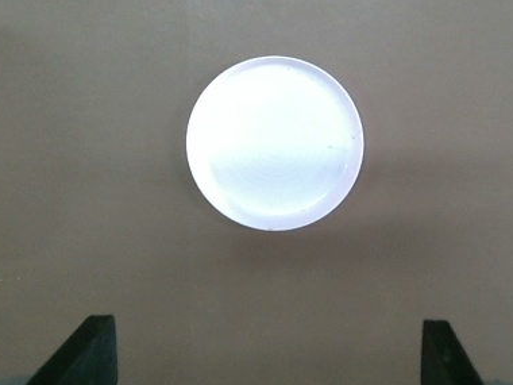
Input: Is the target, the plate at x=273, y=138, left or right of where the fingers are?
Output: Left.
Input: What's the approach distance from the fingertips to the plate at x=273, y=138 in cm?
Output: 40.5 centimeters.
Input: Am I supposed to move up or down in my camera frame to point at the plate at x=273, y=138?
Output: Up.
